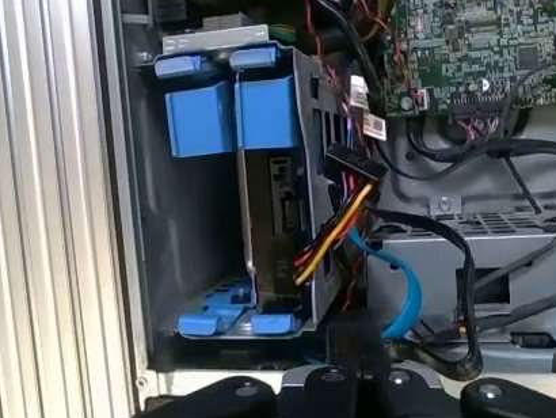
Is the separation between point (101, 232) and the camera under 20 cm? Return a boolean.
false
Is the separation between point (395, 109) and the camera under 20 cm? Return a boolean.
false
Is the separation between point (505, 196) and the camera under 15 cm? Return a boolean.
false
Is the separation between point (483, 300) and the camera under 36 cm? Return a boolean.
true
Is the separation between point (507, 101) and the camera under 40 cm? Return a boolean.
true
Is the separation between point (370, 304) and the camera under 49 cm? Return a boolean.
true
